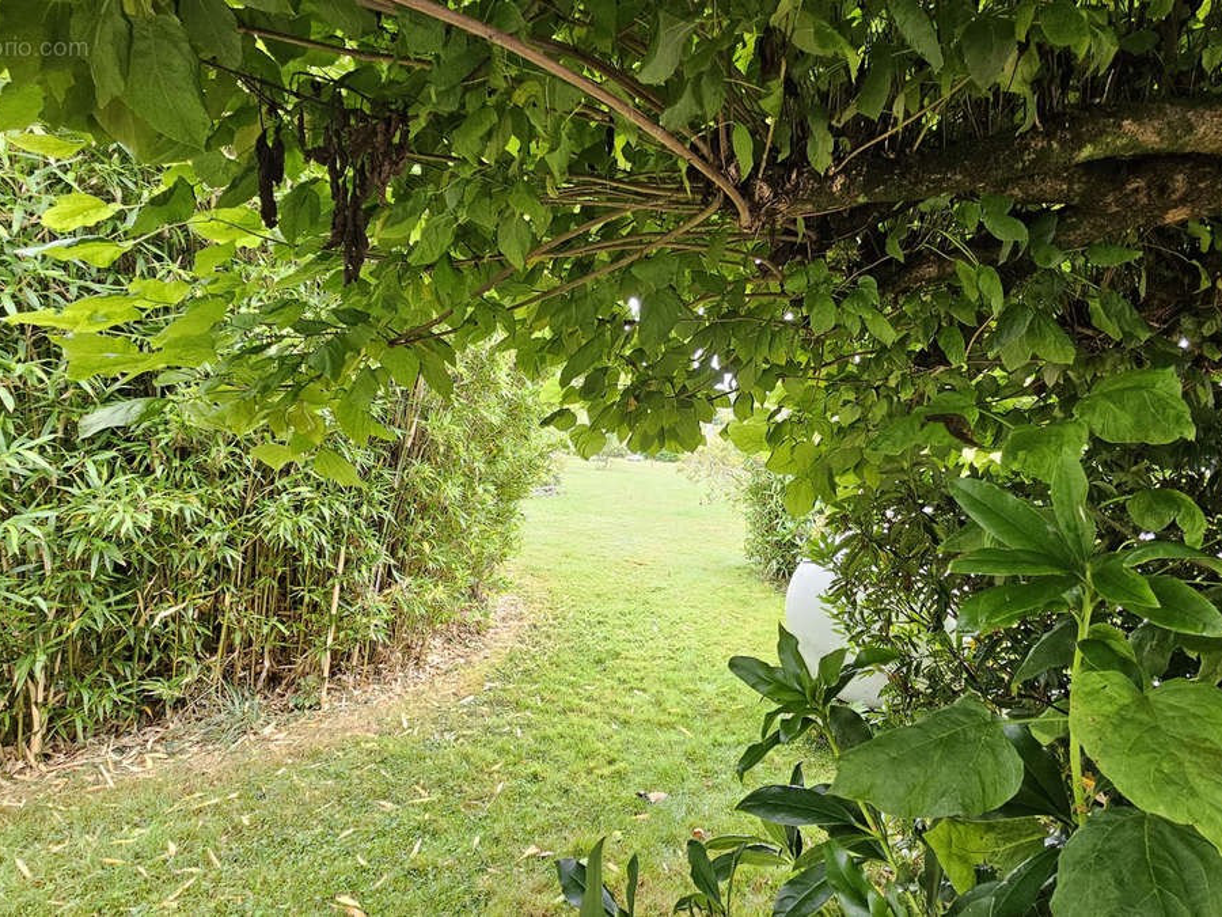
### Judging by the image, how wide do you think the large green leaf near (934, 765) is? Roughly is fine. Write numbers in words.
Ten centimetres

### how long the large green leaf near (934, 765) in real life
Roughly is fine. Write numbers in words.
Eighteen centimetres

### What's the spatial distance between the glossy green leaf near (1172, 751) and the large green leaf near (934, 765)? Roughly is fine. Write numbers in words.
Twenty centimetres

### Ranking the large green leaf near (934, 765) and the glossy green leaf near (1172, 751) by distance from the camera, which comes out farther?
The large green leaf

